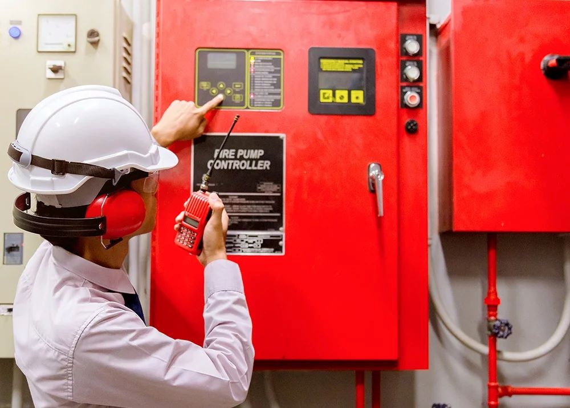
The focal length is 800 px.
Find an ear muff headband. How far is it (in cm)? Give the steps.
Location: (55, 222)
Edge pixels: (12, 213), (105, 231)
Size in pixels = sqrt((105 - 12)**2 + (231 - 213)**2) = 95 px
True size ~ 16.2 cm
Distance = focal length * true size / size in pixels = 800 * 16.2 / 95 = 136.4 cm
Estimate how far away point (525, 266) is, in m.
1.983
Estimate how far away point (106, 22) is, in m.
1.758
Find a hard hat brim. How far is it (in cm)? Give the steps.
Location: (77, 179)
Edge pixels: (12, 184), (178, 161)
Size in pixels = sqrt((178 - 12)**2 + (184 - 161)**2) = 168 px
True size ~ 29.0 cm
Distance = focal length * true size / size in pixels = 800 * 29.0 / 168 = 138.1 cm
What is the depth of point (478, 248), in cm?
197.8
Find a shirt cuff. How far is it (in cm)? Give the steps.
Location: (222, 277)
Edge pixels: (204, 281), (241, 274)
Size in pixels = sqrt((241 - 204)**2 + (281 - 274)**2) = 38 px
True size ~ 7.1 cm
Distance = focal length * true size / size in pixels = 800 * 7.1 / 38 = 149.5 cm
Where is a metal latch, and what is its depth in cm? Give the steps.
Location: (376, 185)
Edge pixels: (373, 162), (381, 216)
Size in pixels = sqrt((381 - 373)**2 + (216 - 162)**2) = 55 px
True size ~ 11.2 cm
Distance = focal length * true size / size in pixels = 800 * 11.2 / 55 = 162.9 cm
